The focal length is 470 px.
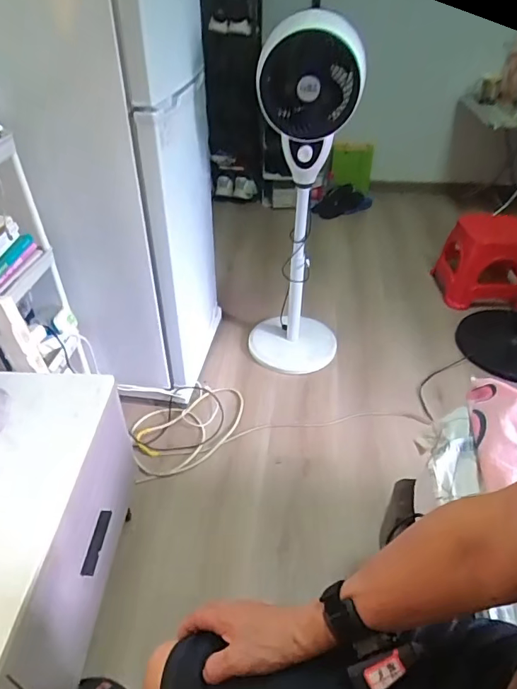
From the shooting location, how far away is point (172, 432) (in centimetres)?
137.7

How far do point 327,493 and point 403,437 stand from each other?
27.4 centimetres

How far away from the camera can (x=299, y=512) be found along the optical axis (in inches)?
46.66

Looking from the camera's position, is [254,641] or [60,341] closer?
[254,641]

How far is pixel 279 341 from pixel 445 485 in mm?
1060

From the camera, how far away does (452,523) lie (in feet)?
1.233

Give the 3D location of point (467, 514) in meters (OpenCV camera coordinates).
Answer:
(0.165, 0.135, 0.371)

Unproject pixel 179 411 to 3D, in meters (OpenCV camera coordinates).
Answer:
(-0.244, 0.209, 1.448)

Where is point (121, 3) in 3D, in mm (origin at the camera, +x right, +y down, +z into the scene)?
(-261, -646, 906)

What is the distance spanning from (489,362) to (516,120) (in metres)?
1.161

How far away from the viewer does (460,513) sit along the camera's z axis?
37.7 centimetres

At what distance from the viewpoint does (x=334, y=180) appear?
2739 millimetres

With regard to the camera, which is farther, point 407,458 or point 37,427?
point 407,458

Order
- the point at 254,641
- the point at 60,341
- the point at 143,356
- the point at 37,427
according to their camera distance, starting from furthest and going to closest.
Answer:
the point at 143,356 > the point at 60,341 > the point at 37,427 > the point at 254,641

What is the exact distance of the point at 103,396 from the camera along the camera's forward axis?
34.27 inches

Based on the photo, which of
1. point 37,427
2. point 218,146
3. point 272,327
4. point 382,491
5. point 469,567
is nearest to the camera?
point 469,567

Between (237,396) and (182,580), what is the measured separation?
621 millimetres

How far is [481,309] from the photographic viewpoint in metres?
1.811

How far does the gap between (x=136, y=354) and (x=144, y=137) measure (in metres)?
0.752

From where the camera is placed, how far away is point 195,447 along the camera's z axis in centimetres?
132.8

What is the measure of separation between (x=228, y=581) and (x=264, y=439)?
0.420 meters

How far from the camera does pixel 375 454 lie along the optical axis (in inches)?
52.16

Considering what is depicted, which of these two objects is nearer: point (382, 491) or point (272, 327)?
point (382, 491)
